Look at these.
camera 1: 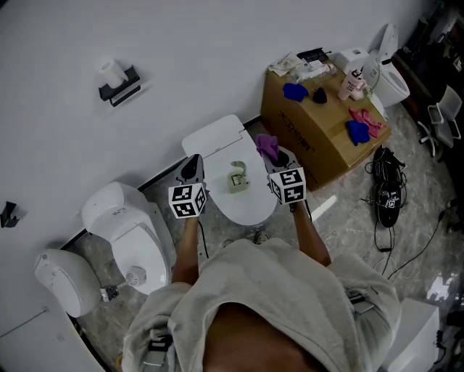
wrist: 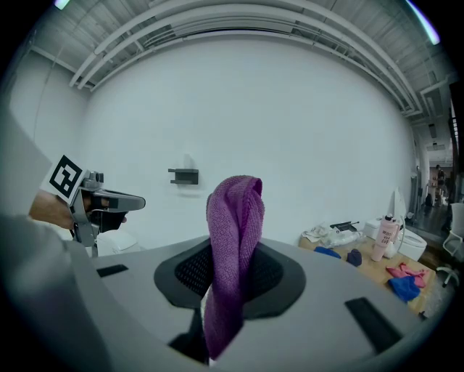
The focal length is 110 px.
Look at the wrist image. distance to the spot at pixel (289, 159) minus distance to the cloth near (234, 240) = 54.6 cm
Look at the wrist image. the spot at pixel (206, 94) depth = 61.3 cm
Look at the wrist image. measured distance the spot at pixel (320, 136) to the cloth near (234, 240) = 88.4 cm
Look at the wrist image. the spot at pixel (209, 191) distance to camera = 65.8 cm
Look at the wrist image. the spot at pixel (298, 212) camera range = 64.1 cm
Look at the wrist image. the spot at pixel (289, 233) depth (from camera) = 65.1 cm
